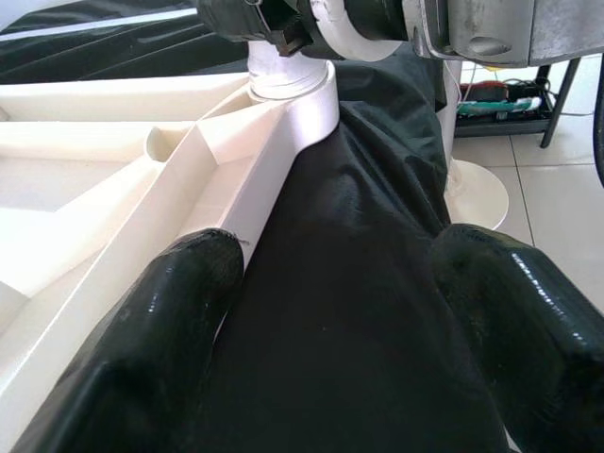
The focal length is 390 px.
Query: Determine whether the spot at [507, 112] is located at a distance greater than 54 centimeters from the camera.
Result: Yes
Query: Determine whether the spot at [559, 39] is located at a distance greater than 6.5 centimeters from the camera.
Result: Yes
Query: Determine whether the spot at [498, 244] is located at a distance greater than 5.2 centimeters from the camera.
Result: Yes
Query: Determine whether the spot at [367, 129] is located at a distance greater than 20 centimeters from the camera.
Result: Yes
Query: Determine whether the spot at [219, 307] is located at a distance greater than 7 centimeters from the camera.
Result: Yes
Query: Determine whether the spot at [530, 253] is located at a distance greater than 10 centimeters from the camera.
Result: No
